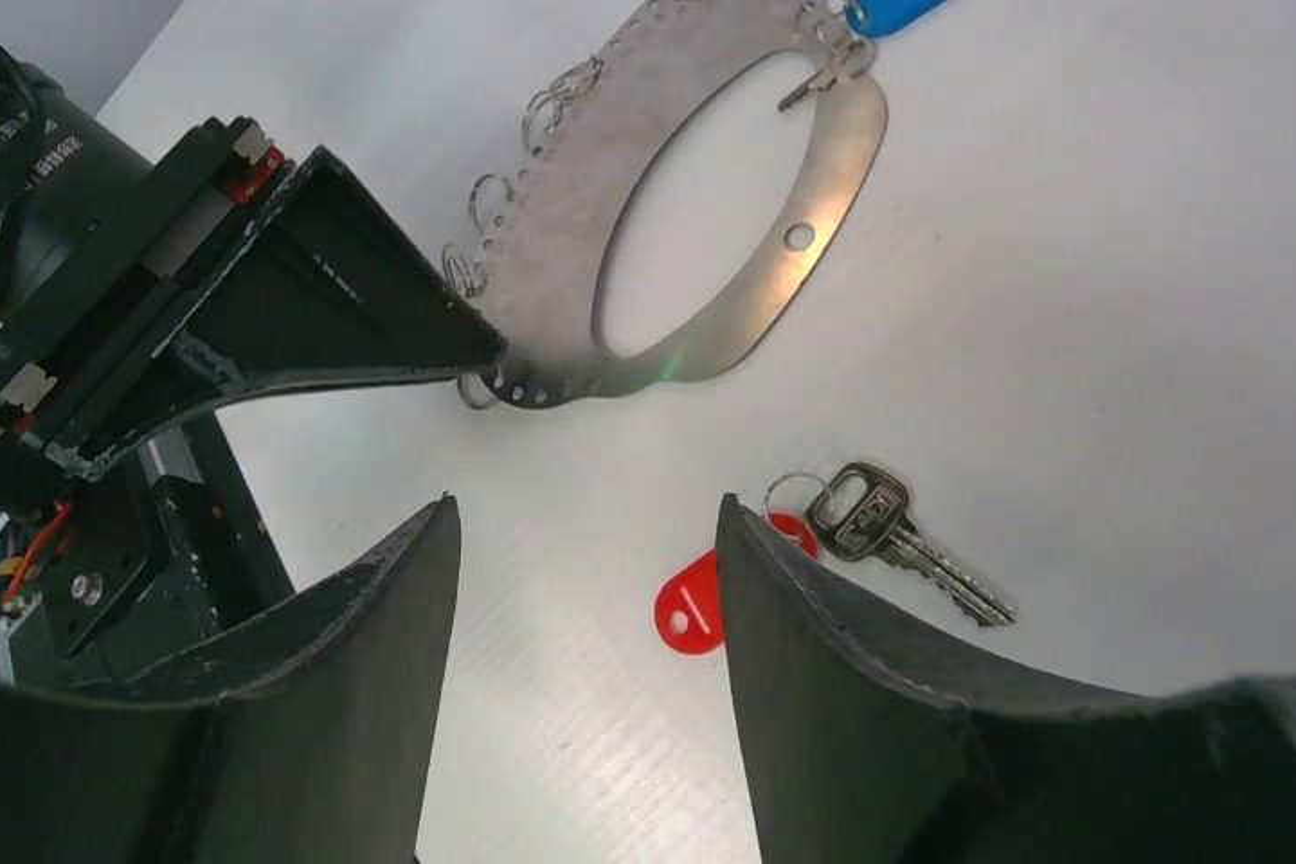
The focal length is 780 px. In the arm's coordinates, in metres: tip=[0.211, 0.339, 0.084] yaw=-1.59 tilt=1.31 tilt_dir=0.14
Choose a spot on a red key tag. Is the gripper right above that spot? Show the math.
Red key tag: at (690, 625)
Going straight down, the gripper lands at: (723, 582)
Gap right in the image ≈ -0.010 m
Gap up in the image ≈ -0.011 m
Image right, in the arm's axes = (cos(yaw), sin(yaw)) = (cos(-1.59), sin(-1.59)) = (-0.019, -1.000)
Image up, in the arm's axes = (-sin(yaw), cos(yaw)) = (1.000, -0.019)
Move = gap right × image right + gap up × image up = -0.010 × (-0.019, -1.000) + (-0.011) × (1.000, -0.019) = (-0.011, 0.010) m
Goal = tip + move = (0.211, 0.339) + (-0.011, 0.010) = (0.200, 0.349) m
Distance to move = √((-0.011)² + 0.010²) = 0.015 m
Lined up (within 0.02 m)? 0.015 < 0.02, so yes
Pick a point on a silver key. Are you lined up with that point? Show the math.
Silver key: at (875, 531)
Going straight down, the gripper lands at: (723, 582)
Gap right in the image ≈ 0.041 m
Gap up in the image ≈ 0.008 m
Image right, in the arm's axes = (cos(yaw), sin(yaw)) = (cos(-1.59), sin(-1.59)) = (-0.019, -1.000)
Image up, in the arm's axes = (-sin(yaw), cos(yaw)) = (1.000, -0.019)
Move = gap right × image right + gap up × image up = 0.041 × (-0.019, -1.000) + 0.008 × (1.000, -0.019) = (0.007, -0.041) m
Goal = tip + move = (0.211, 0.339) + (0.007, -0.041) = (0.218, 0.298) m
Distance to move = √(0.007² + (-0.041)²) = 0.042 m
Lined up (within 0.02 m)? 0.042 ≥ 0.02, so no
